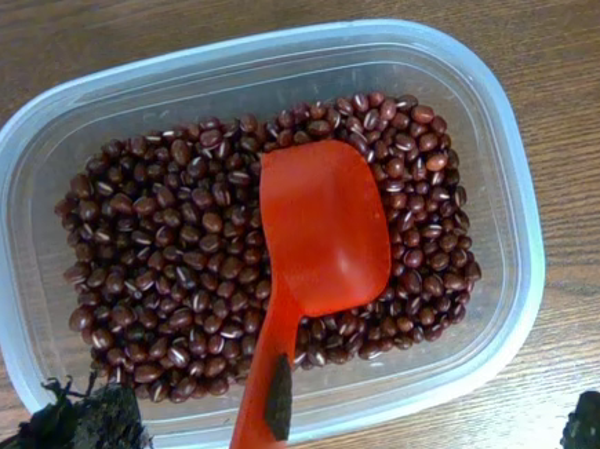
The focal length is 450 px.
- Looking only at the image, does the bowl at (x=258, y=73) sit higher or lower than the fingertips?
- Higher.
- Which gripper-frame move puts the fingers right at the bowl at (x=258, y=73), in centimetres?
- 3.2 cm left / 6.3 cm up / 7.5 cm forward.
